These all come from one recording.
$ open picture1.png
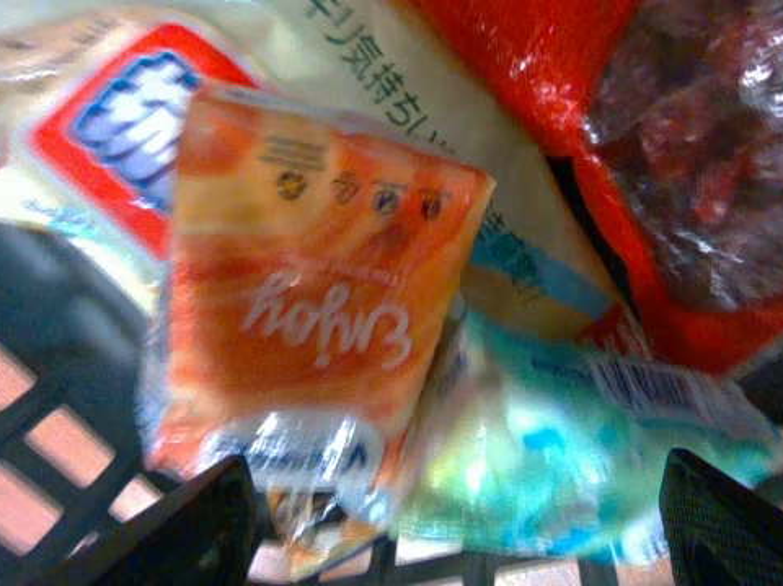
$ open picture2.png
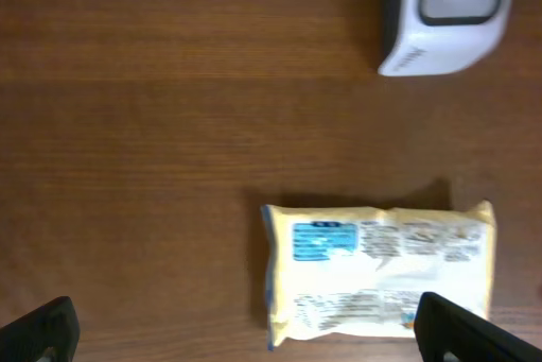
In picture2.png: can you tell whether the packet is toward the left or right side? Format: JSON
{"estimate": "right"}

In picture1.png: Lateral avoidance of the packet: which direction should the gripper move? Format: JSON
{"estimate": "left"}

